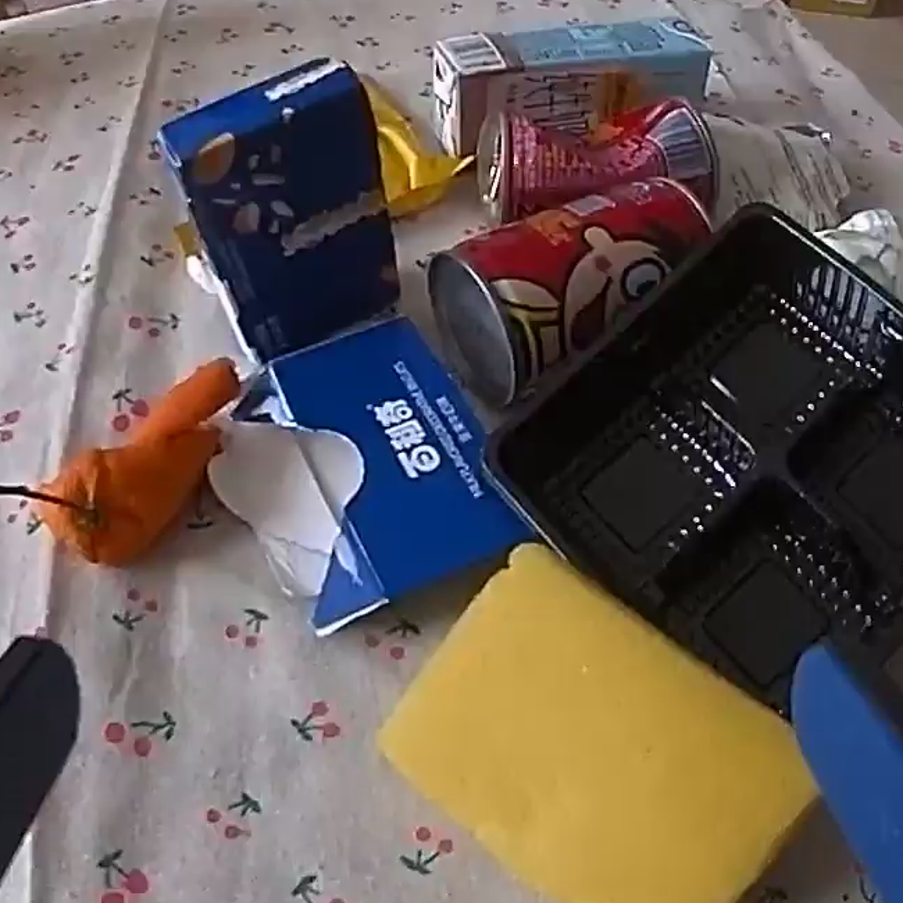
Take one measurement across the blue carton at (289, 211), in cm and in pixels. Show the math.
Real size ≈ 5.8 cm
Endpoints: (203, 247), (380, 174)
Size in pixels = sqrt((380 - 203)^2 + (247 - 174)^2) = 191 px
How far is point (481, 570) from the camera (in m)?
0.235
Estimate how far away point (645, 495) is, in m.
0.233
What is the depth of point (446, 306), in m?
0.272
